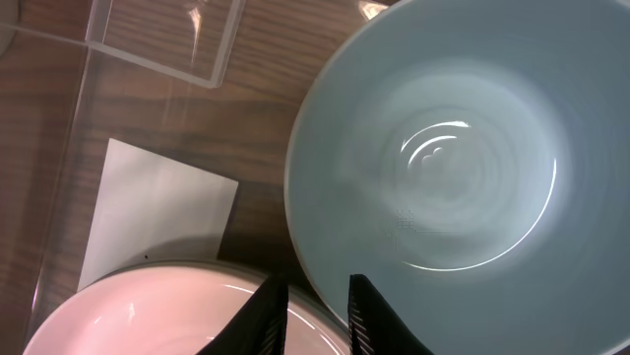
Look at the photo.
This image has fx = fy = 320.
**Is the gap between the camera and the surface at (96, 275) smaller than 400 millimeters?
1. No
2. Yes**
2

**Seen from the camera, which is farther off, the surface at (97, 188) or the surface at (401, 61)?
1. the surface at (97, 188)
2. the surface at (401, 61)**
1

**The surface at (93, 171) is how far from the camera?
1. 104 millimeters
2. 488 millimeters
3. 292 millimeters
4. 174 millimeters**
4

